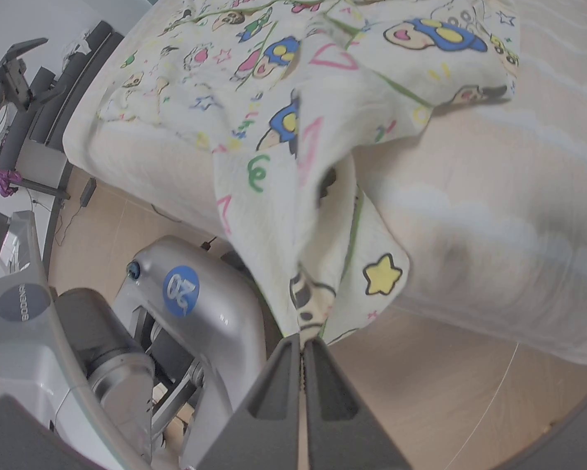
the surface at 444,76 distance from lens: 0.082 m
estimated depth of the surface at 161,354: 0.417 m
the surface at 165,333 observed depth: 0.413 m
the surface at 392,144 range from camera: 0.115 m
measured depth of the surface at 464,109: 0.100 m
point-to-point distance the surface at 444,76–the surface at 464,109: 0.034 m
